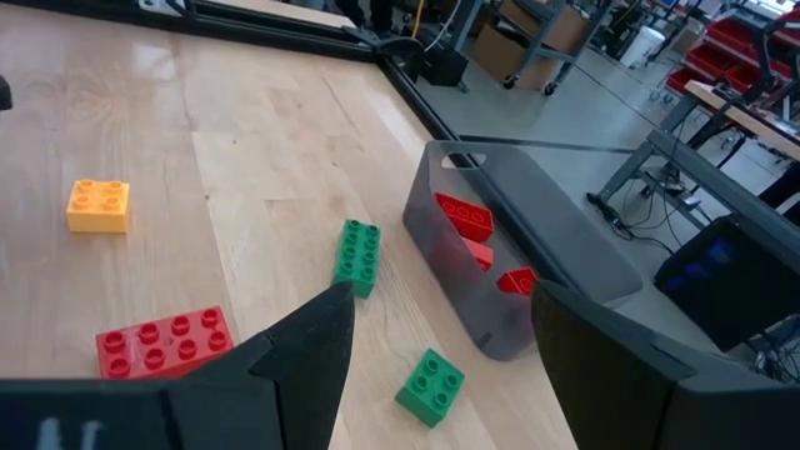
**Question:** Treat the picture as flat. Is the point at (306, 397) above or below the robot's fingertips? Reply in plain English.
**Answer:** In the picture, the point at (306, 397) is below the robot's fingertips.

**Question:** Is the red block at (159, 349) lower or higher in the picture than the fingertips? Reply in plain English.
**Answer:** In the picture, the red block at (159, 349) appears lower than the fingertips.

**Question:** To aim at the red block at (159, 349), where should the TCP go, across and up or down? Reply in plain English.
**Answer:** For the TCP to aim directly at the red block at (159, 349), the required in-plane correction is 5.7 in left and 3.3 in down.

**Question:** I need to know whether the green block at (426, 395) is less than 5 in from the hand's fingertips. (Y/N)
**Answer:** N

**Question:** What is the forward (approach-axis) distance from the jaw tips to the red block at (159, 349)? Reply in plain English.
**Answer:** The approach-axis offset between the TCP and the red block at (159, 349) is 3.4 in.

